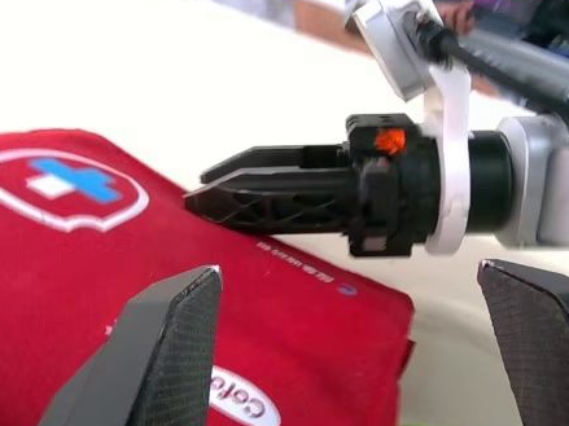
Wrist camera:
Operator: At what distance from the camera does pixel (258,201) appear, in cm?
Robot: ~21.1 cm
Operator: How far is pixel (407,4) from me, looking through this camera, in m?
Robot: ~0.188 m
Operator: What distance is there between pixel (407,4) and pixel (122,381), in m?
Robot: ~0.171 m
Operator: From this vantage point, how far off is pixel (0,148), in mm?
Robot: ~217 mm
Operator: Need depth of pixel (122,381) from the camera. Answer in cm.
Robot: ~6.4 cm
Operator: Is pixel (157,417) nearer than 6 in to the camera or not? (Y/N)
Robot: Y
